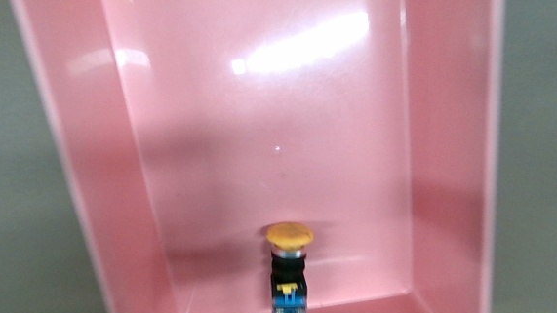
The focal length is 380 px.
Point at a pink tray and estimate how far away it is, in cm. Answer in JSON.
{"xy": [225, 102], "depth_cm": 29.7}
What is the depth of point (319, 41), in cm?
28.5
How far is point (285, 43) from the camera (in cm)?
28.5
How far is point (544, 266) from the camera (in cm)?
35.0
